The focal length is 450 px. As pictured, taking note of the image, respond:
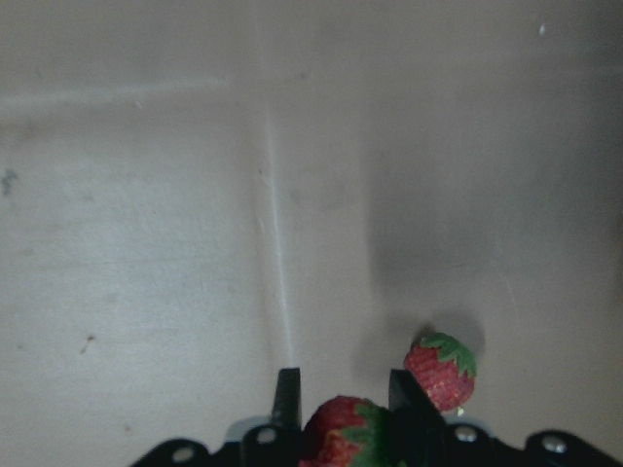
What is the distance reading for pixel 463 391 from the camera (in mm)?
197

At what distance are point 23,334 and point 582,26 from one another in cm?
29.4

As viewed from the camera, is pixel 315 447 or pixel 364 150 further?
pixel 364 150

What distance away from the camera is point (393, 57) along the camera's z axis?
0.194 m

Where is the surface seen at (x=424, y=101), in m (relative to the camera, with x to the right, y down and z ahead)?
(0.049, -0.058, 0.198)

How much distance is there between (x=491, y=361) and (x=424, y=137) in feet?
0.379

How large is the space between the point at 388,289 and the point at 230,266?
0.251 ft

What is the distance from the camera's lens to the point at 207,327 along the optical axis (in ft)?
0.727

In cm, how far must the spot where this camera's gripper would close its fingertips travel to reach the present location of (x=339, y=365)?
6.6

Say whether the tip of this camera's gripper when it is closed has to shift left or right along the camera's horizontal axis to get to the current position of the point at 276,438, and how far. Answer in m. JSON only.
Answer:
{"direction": "left", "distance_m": 0.021}

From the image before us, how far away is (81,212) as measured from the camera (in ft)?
0.690

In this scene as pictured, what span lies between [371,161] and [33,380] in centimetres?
20.1

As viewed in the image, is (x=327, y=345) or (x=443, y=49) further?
(x=327, y=345)

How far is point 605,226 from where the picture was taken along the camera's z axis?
209mm

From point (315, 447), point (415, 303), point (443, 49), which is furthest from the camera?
point (415, 303)

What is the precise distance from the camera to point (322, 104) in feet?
0.653

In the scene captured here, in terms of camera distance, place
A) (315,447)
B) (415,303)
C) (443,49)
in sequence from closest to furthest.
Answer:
(315,447) → (443,49) → (415,303)

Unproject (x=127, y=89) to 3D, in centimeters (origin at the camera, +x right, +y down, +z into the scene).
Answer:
(-8.2, -6.3, 19.8)

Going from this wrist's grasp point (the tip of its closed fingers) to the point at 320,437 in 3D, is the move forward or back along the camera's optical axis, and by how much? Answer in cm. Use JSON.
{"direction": "back", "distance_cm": 3.2}

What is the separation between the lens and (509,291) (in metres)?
0.216

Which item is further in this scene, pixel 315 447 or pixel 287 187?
pixel 287 187

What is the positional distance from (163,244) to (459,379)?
147 mm

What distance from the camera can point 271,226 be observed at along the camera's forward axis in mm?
211

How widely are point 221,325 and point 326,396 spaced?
6.4 cm

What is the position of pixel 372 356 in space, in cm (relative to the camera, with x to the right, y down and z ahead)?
(2.9, 6.1, 22.4)

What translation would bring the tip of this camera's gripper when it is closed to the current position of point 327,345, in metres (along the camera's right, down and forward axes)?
(-0.005, -0.002, 0.063)

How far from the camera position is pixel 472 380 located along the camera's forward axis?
7.83 inches
